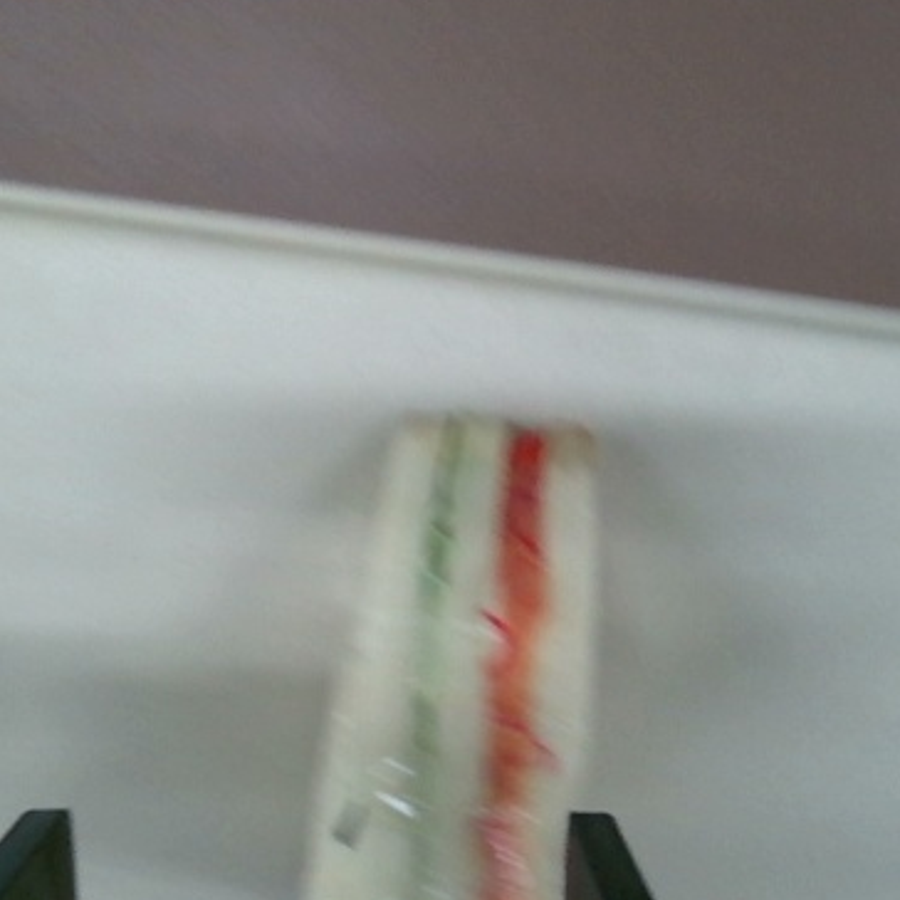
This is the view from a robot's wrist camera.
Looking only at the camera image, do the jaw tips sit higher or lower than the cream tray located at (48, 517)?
Lower.
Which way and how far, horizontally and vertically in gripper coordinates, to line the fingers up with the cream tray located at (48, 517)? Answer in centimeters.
Left: 8.0 cm; up: 4.0 cm.
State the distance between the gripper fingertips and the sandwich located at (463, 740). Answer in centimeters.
About 5.3 cm.
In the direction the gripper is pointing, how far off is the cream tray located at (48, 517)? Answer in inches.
About 3.9 in.
